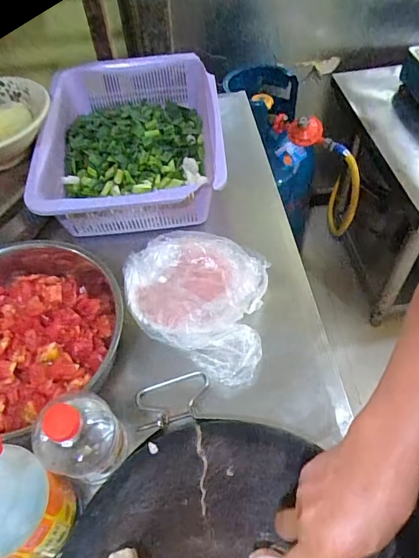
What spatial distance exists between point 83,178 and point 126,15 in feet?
2.095

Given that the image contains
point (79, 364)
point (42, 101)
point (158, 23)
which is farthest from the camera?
point (158, 23)

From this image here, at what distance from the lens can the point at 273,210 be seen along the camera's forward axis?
3.878 ft

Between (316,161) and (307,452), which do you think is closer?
(307,452)

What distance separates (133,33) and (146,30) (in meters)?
0.043

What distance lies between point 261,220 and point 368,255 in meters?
0.506

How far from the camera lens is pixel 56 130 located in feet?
2.431

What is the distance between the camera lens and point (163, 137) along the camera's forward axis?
733mm

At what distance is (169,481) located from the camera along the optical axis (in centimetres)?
44.6

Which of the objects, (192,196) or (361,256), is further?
(361,256)

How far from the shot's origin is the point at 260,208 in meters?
1.172

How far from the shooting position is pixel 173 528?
0.420m

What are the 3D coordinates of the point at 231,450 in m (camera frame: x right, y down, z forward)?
(0.023, 0.178, 0.457)

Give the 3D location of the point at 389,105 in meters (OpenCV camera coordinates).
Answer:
(0.479, -0.460, 1.178)

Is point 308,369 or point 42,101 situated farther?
point 42,101

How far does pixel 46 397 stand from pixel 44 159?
36.5cm

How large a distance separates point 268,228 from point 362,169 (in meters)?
0.341

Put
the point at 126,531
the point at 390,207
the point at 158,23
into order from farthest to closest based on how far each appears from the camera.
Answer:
the point at 390,207
the point at 158,23
the point at 126,531

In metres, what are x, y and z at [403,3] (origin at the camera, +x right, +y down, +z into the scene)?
(0.549, -0.779, 1.256)

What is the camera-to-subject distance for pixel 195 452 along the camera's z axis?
0.461 meters

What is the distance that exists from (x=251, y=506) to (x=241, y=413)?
0.107 m

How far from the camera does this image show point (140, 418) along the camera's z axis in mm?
540

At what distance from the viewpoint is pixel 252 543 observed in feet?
1.334
